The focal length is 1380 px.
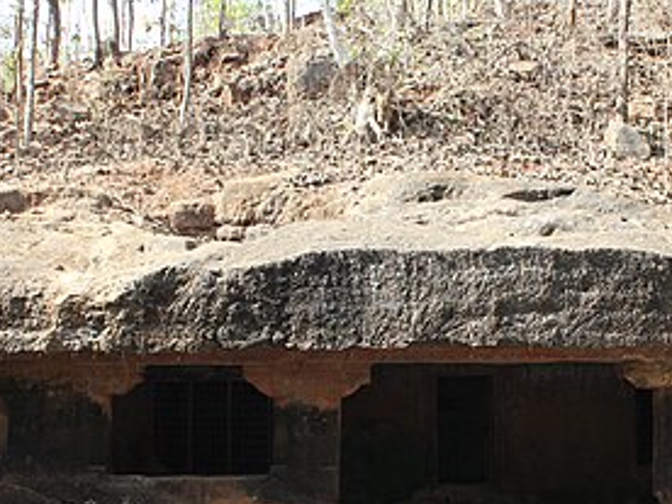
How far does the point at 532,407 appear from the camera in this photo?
48.1 ft

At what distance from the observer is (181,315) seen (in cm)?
1161

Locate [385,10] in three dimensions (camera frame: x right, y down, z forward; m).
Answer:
(0.86, -4.12, 23.73)

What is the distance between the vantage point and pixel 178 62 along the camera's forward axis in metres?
24.5

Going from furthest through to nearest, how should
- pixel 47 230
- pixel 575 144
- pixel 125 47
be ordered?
pixel 125 47
pixel 575 144
pixel 47 230

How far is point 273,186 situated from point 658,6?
10120 mm

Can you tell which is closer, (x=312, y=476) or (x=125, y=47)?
(x=312, y=476)

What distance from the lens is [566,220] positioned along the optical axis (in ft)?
40.5

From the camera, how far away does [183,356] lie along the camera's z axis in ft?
39.3

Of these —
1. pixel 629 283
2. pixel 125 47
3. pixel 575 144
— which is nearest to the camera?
pixel 629 283

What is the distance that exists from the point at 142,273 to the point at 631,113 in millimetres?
10007

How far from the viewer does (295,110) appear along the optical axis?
20.2 metres

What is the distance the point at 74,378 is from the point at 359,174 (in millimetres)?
5134

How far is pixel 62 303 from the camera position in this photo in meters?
11.8

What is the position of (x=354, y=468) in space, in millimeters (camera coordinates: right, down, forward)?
(201, 2358, 15049)

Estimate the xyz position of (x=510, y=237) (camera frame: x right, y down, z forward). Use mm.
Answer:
(1493, -126, 11798)

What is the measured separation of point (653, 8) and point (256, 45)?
6.90 meters

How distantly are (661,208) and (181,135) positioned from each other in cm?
902

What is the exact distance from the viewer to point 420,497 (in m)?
14.7

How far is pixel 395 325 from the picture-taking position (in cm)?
1144

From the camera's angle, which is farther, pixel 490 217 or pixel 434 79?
pixel 434 79

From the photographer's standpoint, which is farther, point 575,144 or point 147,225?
point 575,144

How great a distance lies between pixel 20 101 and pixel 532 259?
1323 centimetres
